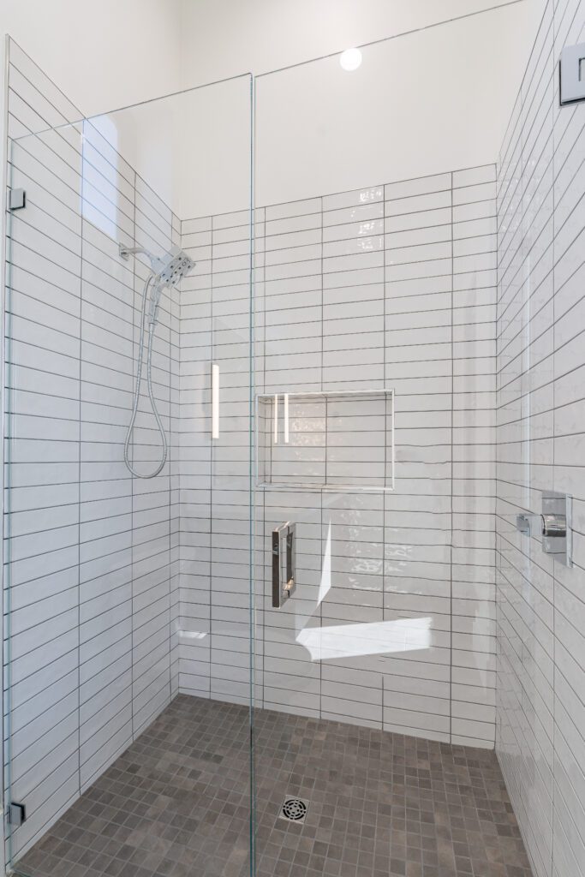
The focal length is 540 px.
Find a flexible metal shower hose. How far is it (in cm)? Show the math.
Position in the image: (150, 389)
Endpoints: (145, 476), (152, 275)
Span in pixels = √((152 - 145)² + (476 - 275)²) = 201 px
Actual span ≈ 79.0 cm
Distance = focal length · actual span / span in pixels = 540 · 79.0 / 201 = 212.2 cm
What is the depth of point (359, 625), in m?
2.494
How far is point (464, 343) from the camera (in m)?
2.422
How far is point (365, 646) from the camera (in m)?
2.476
